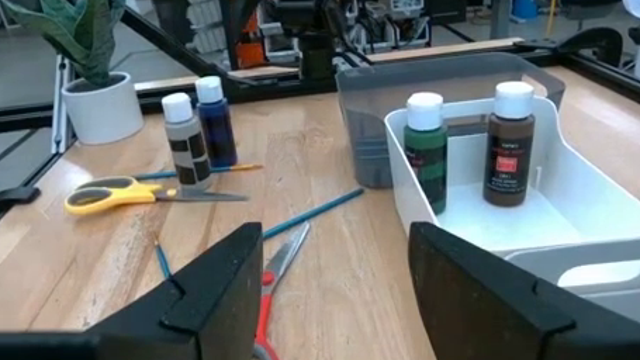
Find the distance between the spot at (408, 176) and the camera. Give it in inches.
12 in.
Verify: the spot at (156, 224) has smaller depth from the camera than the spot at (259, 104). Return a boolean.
True
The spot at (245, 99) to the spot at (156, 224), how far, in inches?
13 in.
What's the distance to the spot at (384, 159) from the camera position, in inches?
17 in.
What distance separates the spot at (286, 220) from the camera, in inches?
16 in.
